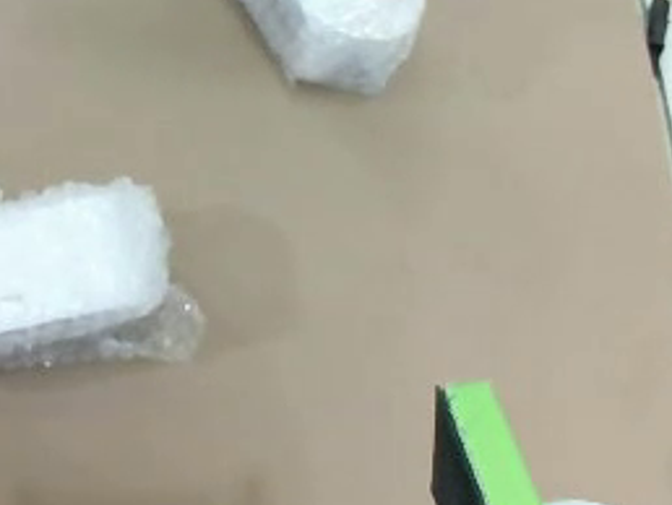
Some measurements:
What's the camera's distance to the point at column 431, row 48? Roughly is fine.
Maybe 0.50 metres.
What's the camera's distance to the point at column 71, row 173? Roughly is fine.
Maybe 0.46 metres.
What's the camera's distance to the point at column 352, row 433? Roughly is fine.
Maybe 0.45 metres.
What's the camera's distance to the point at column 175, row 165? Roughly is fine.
Maybe 0.47 metres.
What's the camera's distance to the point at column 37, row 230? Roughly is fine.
Maybe 0.37 metres.
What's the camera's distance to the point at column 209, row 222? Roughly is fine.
Maybe 0.46 metres.
